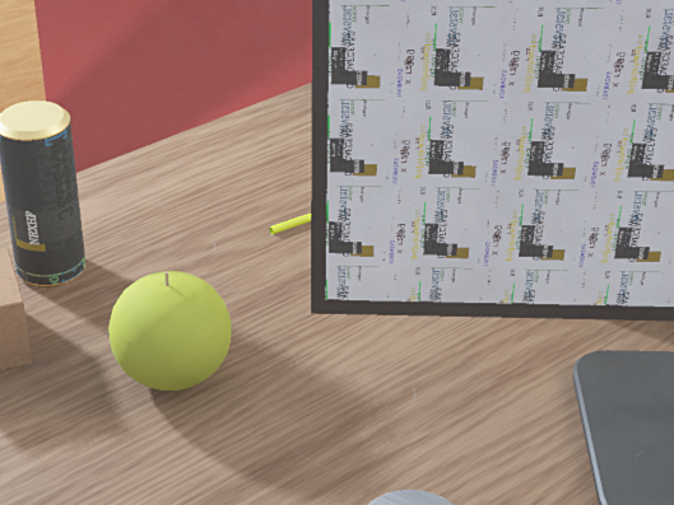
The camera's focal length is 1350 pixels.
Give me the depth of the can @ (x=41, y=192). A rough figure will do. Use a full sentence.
The can @ (x=41, y=192) lies at roughly 0.95 meters from the camera.

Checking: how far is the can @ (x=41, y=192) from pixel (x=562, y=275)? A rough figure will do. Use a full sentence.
The straight-line distance between the can @ (x=41, y=192) and pixel (x=562, y=275) is 0.38 meters.

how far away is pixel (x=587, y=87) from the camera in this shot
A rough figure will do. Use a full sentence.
The camera's distance to pixel (x=587, y=87) comes out to 0.73 meters.

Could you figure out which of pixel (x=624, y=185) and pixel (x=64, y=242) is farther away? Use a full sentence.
Measured from the camera, the farther of pixel (x=624, y=185) and pixel (x=64, y=242) is pixel (x=64, y=242).

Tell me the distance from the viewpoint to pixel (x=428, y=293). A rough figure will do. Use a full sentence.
Pixel (x=428, y=293) appears at a camera distance of 0.80 meters.

